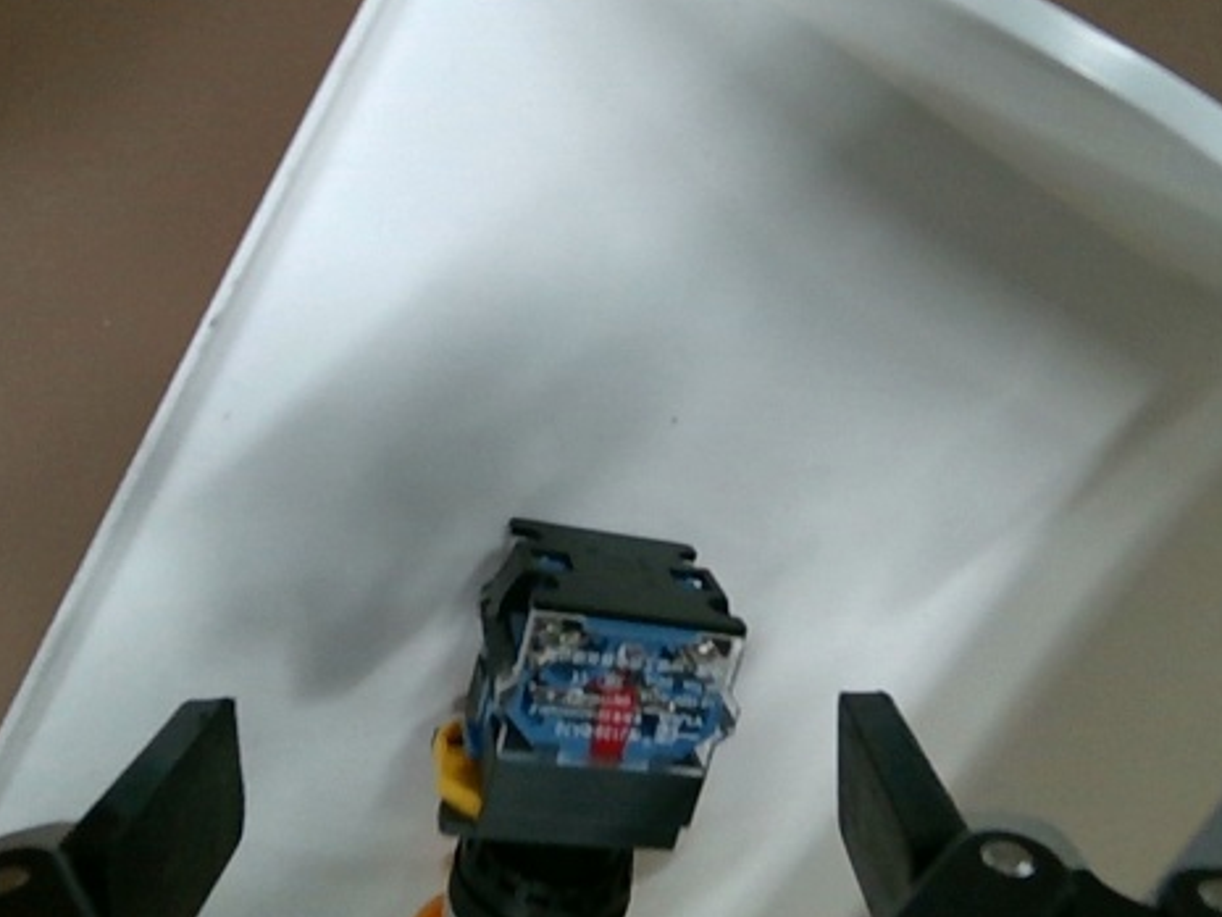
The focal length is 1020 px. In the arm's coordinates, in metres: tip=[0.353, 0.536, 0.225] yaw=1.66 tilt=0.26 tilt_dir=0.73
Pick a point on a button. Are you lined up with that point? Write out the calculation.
Button: pixel (592, 721)
Spot straight below the gripper: (538, 713)
Offset right in the image ≈ 0.008 m
Offset up in the image ≈ 0.005 m
Image right, in the arm's axes = (cos(yaw), sin(yaw)) = (cos(1.66), sin(1.66)) = (-0.089, 0.996)
Image up, in the arm's axes = (-sin(yaw), cos(yaw)) = (-0.996, -0.089)
Move = offset right · image right + offset up · image up = 0.008 · (-0.089, 0.996) + 0.005 · (-0.996, -0.089) = (-0.006, 0.008) m
Goal = tip + move = (0.353, 0.536) + (-0.006, 0.008) = (0.347, 0.544) m
Distance to move = √((-0.006)² + 0.008²) = 0.010 m
Lined up (within 0.02 m)? 0.010 < 0.02, so yes
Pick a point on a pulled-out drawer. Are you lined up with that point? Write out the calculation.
Pulled-out drawer: pixel (626, 313)
Spot straight below the gripper: (538, 713)
Offset right in the image ≈ 0.018 m
Offset up in the image ≈ 0.062 m
Image right, in the arm's axes = (cos(yaw), sin(yaw)) = (cos(1.66), sin(1.66)) = (-0.089, 0.996)
Image up, in the arm's axes = (-sin(yaw), cos(yaw)) = (-0.996, -0.089)
Move = offset right · image right + offset up · image up = 0.018 · (-0.089, 0.996) + 0.062 · (-0.996, -0.089) = (-0.063, 0.012) m
Goal = tip + move = (0.353, 0.536) + (-0.063, 0.012) = (0.290, 0.548) m
Distance to move = √((-0.063)² + 0.012²) = 0.064 m
Lined up (within 0.02 m)? 0.064 ≥ 0.02, so no
